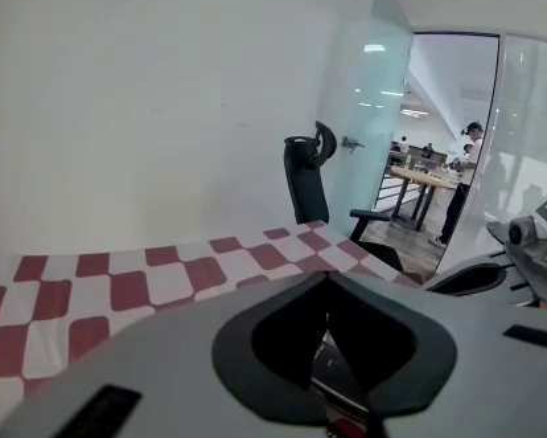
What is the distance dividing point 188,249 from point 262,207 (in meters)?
0.81

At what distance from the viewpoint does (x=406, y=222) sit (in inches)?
100.64

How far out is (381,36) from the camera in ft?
3.19

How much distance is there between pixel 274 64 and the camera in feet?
2.73

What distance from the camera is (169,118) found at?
2.457 ft

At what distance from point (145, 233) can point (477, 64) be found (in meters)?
3.33

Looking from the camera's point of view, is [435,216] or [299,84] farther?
[435,216]

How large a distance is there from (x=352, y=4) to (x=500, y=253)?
1.60 meters

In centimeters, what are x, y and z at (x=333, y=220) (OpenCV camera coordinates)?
(49.2, 2.1, 161.9)

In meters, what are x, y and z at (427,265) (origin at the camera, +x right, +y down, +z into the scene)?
(1.568, 0.574, 1.734)

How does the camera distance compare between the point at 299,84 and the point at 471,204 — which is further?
the point at 471,204

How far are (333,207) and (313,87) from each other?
0.91 meters

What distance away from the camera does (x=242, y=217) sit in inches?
46.76

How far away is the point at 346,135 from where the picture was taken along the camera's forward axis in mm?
1254

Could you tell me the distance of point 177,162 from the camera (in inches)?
33.77

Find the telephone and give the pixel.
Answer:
(346, 396)

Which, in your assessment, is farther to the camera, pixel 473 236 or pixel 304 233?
pixel 473 236

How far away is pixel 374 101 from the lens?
1271 millimetres
